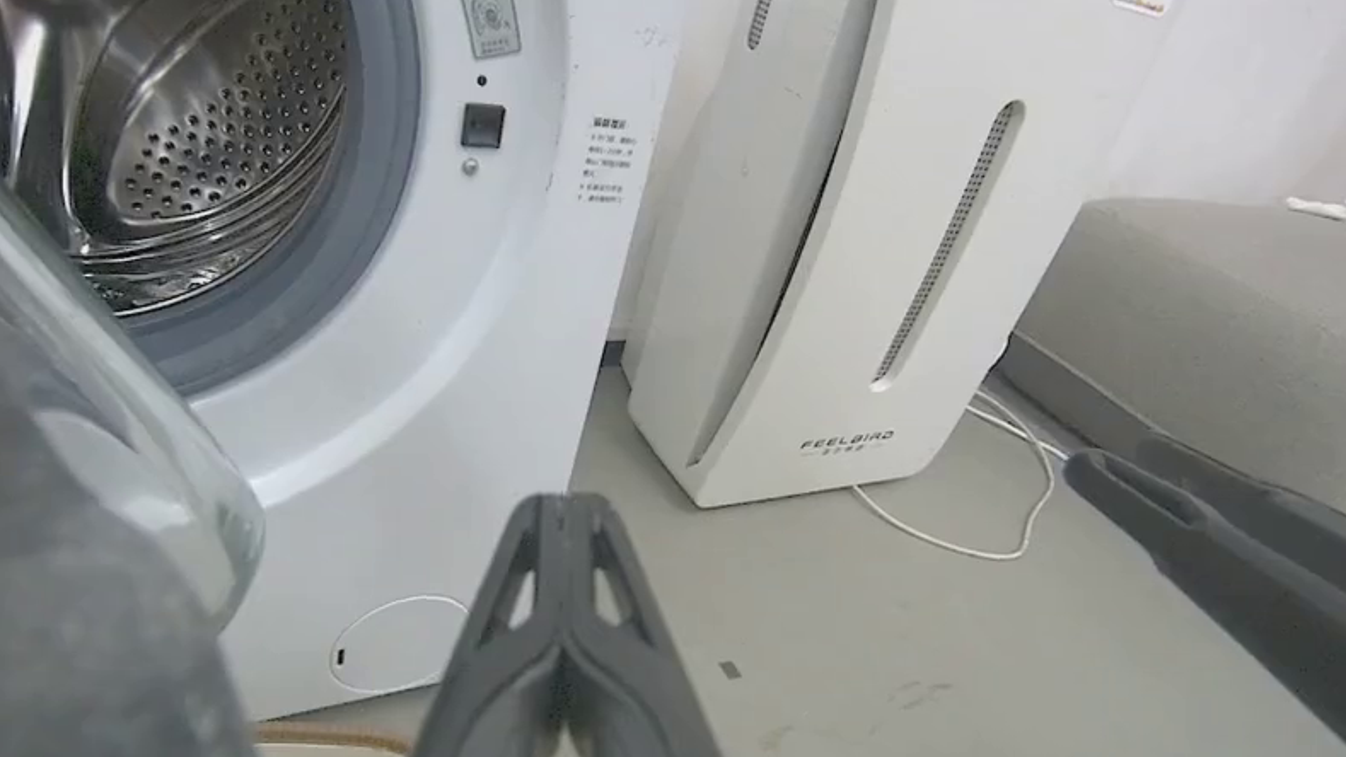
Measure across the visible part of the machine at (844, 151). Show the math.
Actual span ≈ 39.8 cm
Endpoints: (706, 102), (1064, 231)
Span in the image = √((1064 − 706)² + (231 − 102)²) = 381 px
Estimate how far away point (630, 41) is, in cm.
41.8
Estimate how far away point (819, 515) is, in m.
1.03
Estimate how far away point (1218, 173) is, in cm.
136.2
